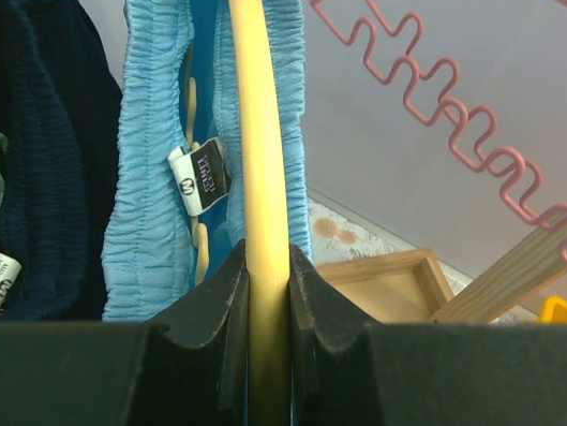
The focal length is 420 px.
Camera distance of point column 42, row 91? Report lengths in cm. about 18.4 cm
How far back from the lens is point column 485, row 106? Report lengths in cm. about 51.9 cm
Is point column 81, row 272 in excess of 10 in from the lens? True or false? false
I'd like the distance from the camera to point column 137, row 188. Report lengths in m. about 0.170 m
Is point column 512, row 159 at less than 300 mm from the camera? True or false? false
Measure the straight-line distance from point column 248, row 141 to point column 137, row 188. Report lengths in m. about 0.071 m
